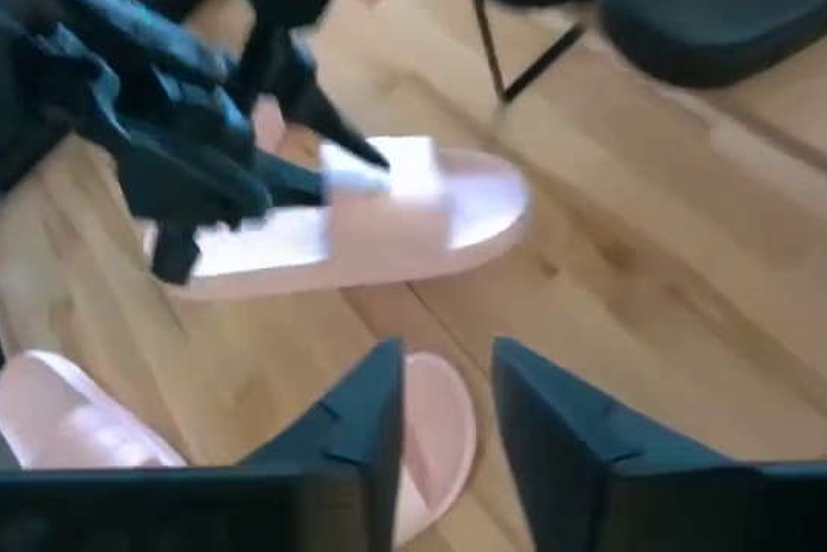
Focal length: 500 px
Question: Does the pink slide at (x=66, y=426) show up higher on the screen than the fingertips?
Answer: No

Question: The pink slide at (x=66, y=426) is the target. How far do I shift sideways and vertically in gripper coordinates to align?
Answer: Left: 27.7 cm and down: 18.8 cm

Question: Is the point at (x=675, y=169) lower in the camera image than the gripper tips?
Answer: No

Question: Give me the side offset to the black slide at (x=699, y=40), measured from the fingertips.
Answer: Right: 9.3 cm

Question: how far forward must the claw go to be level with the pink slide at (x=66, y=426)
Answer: 21.9 cm

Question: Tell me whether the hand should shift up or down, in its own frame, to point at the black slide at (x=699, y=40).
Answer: Up

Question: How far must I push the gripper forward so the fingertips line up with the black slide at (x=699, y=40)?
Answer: 10.2 cm

